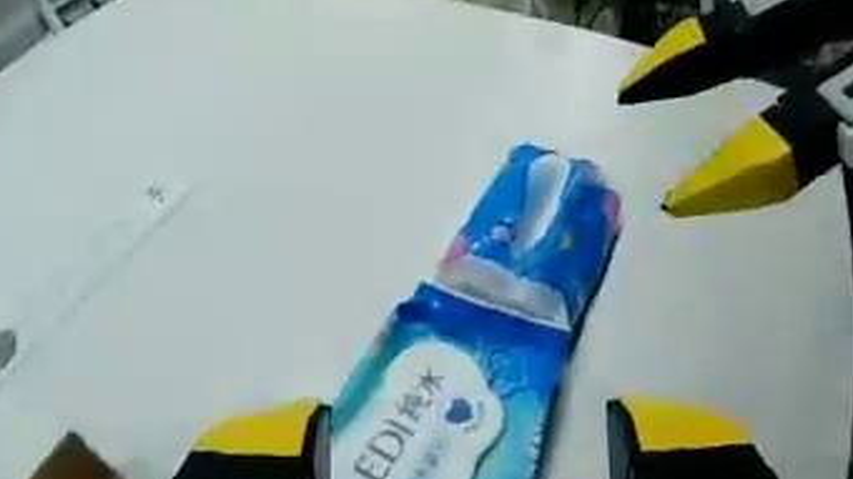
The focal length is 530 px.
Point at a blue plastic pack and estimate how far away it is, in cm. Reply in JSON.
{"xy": [440, 415], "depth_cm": 25.9}
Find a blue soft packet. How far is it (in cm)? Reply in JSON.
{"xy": [530, 252], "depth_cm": 32.4}
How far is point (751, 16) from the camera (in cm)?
19.0
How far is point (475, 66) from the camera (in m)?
0.59
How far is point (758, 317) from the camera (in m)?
0.34
